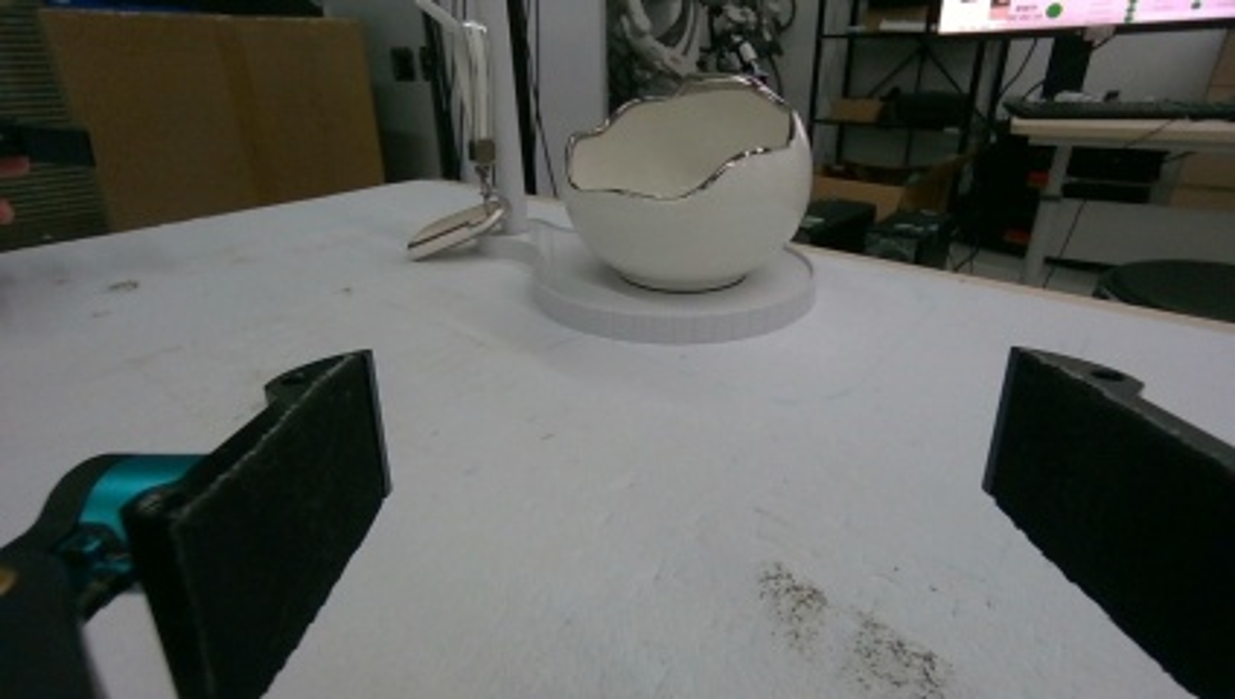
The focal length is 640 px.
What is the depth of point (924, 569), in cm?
17.5
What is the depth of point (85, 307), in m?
0.38
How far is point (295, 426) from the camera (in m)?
0.07
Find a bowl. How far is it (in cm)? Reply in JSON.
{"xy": [688, 138], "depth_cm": 38.0}
